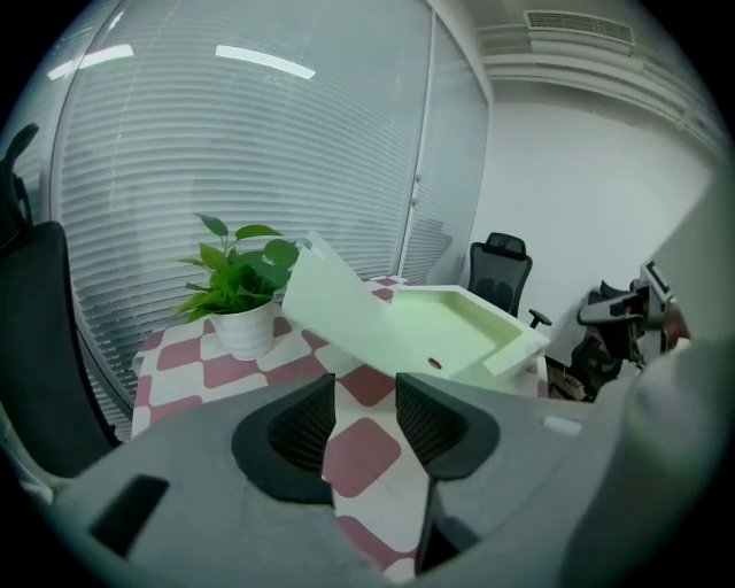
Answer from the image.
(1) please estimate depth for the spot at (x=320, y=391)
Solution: 0.090 m, roughly.
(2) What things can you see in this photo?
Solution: There is a potted plant, an open pale green box, a table with a patterned cover, office chairs, window blinds and a gripper.
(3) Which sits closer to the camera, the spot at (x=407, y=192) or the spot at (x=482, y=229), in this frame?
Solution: It's the spot at (x=407, y=192).
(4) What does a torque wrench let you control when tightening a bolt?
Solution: how much turning force is applied
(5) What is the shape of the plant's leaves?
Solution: The leaves are broad ovals that come to a point.
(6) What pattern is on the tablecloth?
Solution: pink and white checks
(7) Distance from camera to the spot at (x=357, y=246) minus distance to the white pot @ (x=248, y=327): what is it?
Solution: 0.400 m, approximately.
